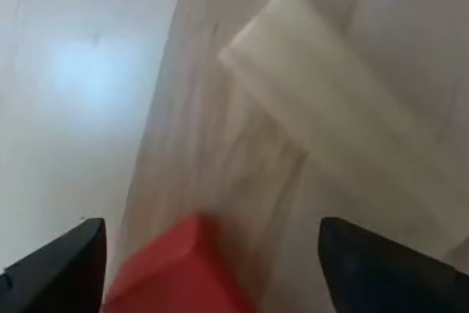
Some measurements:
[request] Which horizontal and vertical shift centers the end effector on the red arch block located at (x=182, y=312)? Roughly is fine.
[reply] 1 cm left; 1 cm down
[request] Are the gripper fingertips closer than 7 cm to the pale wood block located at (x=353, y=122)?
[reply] Yes
